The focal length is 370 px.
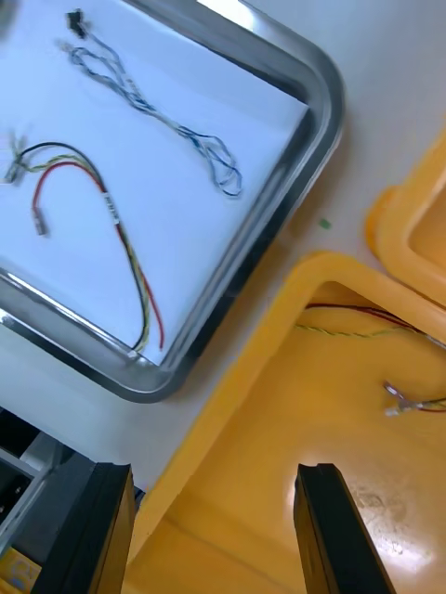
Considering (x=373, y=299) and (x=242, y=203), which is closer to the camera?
(x=373, y=299)

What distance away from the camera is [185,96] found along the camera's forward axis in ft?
0.783

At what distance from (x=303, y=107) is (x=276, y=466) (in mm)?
269

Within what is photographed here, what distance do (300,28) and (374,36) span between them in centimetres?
4.4

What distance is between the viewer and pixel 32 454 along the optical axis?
23.21 inches

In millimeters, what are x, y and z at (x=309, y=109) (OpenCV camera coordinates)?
(58, -116, 224)

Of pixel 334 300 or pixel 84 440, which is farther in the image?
pixel 84 440

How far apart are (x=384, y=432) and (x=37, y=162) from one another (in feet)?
1.080

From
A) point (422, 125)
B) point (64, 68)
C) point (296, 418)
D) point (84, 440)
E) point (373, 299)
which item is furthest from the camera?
point (84, 440)

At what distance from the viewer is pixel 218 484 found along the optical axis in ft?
1.035

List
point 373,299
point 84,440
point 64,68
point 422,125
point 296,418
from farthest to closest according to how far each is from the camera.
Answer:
point 84,440
point 296,418
point 64,68
point 422,125
point 373,299

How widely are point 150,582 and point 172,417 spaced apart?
12.5 centimetres

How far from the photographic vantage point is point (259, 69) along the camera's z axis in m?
0.224

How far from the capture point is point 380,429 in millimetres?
278

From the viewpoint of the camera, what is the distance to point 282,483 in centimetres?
30.4

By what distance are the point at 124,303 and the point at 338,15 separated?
0.235 meters

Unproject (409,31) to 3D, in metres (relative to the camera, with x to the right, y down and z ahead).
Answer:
(0.114, -0.156, 0.213)

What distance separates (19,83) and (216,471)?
13.16 inches

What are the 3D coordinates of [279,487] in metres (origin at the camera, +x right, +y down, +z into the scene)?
(0.054, 0.161, 0.306)

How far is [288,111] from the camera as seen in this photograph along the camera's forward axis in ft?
0.756

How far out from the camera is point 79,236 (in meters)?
0.276

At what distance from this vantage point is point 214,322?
0.811 ft

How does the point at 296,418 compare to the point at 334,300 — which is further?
the point at 296,418
